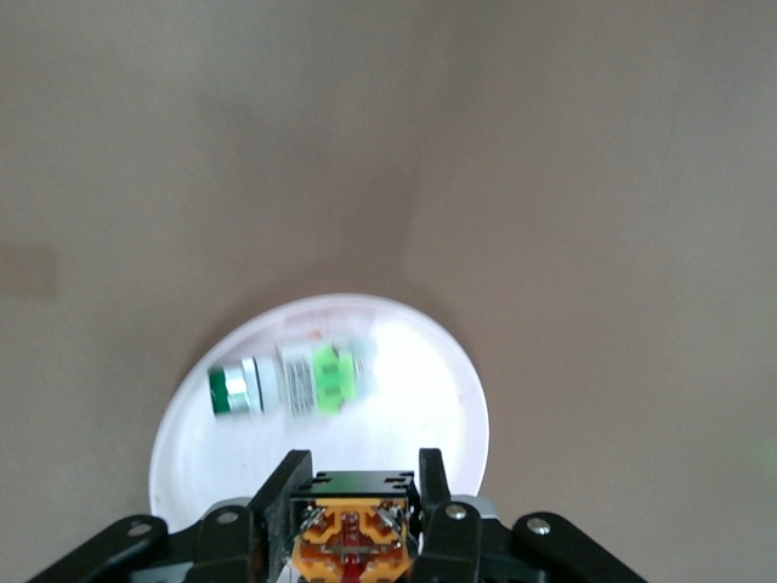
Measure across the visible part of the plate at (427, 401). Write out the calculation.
Physical span ~ 17.3 cm
Edge pixels: (161, 424), (480, 384)
Span in pixels = sqrt((480 - 161)**2 + (424 - 384)**2) = 321 px
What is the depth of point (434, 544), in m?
0.10
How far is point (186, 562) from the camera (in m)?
0.10
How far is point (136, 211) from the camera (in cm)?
21.5
